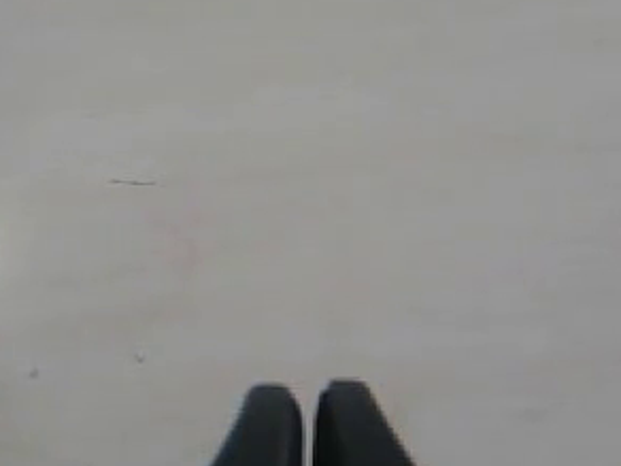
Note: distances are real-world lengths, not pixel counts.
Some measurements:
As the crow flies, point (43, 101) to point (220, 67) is 9.7 cm.
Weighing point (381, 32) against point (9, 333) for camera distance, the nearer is point (9, 333).
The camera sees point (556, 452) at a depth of 33.2 cm.
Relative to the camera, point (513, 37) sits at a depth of 54.8 cm.
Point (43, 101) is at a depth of 56.4 cm.
